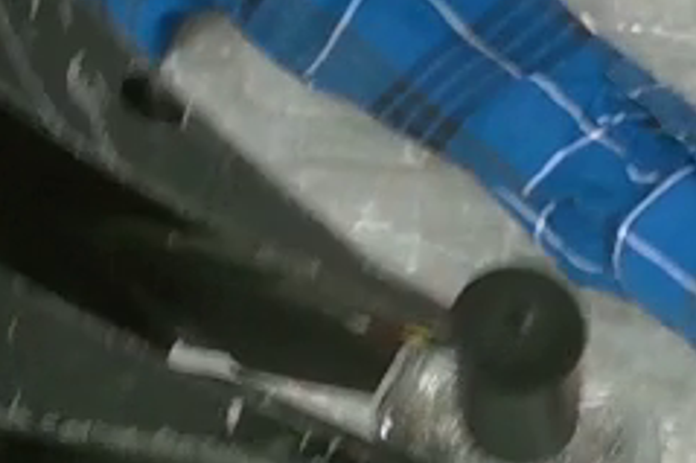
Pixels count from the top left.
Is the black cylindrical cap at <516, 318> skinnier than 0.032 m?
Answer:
yep
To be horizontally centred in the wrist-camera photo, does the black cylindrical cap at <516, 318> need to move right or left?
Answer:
left
